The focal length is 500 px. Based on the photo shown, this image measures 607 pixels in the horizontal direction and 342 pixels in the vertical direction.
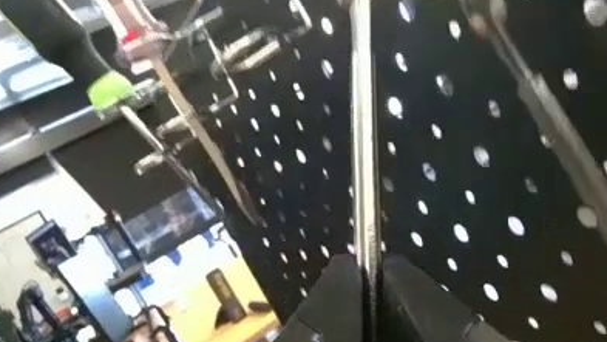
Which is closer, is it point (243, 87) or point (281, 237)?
point (243, 87)

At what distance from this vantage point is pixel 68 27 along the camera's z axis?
11.04 inches

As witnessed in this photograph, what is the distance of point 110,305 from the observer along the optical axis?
7.242ft

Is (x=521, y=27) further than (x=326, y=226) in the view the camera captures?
No

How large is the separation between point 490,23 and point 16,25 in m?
0.25

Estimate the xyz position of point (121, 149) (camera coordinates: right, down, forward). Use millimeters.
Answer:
(-1609, -186, 4637)

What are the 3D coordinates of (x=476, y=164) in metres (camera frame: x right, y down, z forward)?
(0.056, -0.002, 0.159)

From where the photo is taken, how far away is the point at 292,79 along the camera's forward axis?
0.705 feet

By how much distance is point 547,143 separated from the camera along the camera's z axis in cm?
13.4

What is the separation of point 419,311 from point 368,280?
1.7 cm

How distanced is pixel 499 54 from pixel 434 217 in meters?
0.07

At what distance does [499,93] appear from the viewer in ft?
0.46

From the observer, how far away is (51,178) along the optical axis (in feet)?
14.57

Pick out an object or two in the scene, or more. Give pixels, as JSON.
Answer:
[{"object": "silver wrench", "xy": [359, 104]}]

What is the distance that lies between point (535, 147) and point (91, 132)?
4.88 meters

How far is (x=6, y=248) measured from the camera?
13.592ft

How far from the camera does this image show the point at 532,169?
14.2cm

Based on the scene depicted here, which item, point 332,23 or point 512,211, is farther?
point 332,23
